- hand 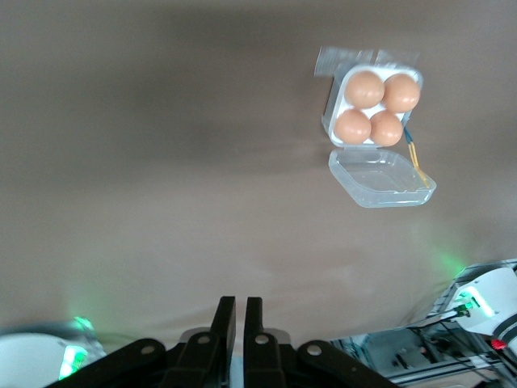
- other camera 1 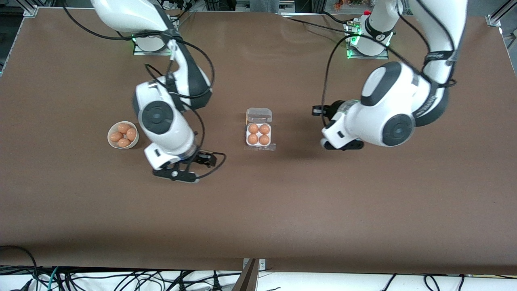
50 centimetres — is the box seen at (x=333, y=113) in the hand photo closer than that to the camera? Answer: Yep
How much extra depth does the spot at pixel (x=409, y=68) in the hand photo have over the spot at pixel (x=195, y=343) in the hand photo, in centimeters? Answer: ~26 centimetres
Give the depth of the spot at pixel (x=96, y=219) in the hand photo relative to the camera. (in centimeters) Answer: ~43 centimetres
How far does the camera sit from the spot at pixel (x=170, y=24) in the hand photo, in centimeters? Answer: ~31 centimetres
